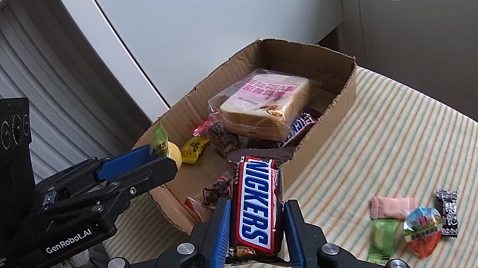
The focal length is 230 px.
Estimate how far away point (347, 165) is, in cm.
23.5
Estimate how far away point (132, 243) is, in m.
0.249
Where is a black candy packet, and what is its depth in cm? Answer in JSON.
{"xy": [446, 200], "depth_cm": 16.8}
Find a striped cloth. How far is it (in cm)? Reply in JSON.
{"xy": [399, 143], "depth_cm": 22.8}
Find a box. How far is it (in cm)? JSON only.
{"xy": [332, 69], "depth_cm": 27.3}
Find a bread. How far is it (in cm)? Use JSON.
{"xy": [264, 107], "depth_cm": 22.4}
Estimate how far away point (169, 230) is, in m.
0.247
